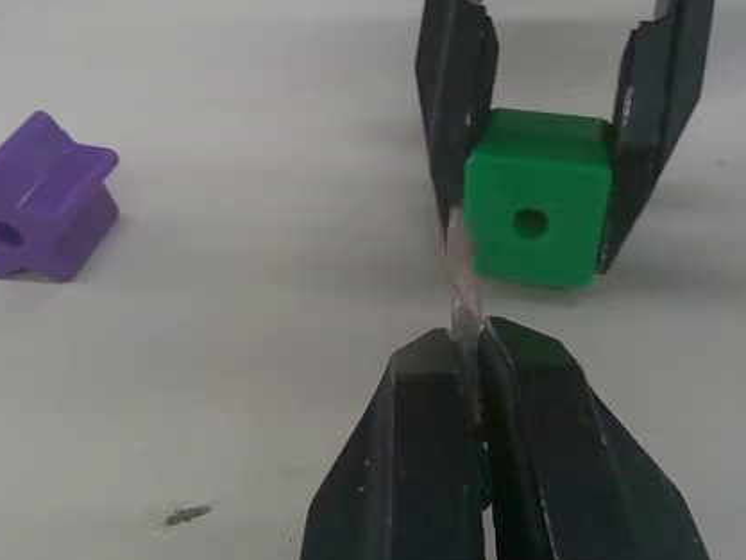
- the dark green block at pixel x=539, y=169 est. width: 2.8 cm
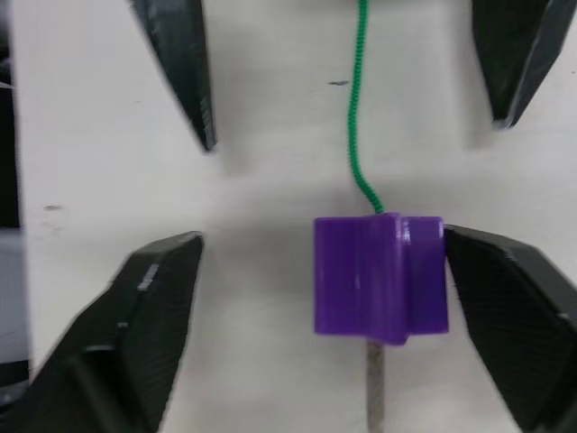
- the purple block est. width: 3.2 cm
